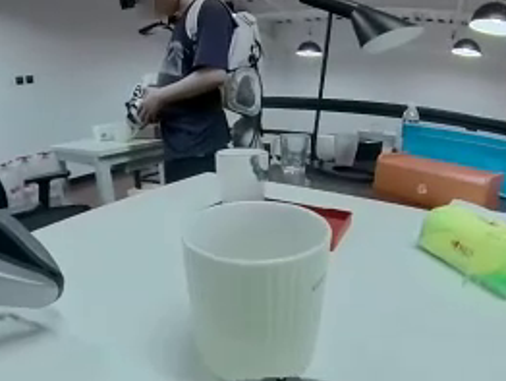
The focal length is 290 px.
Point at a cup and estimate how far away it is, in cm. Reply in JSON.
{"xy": [240, 293], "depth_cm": 14.1}
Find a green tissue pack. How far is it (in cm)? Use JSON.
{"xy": [505, 252], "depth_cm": 26.2}
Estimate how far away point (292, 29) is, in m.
5.22
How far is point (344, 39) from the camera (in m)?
5.06
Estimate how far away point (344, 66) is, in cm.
525.6
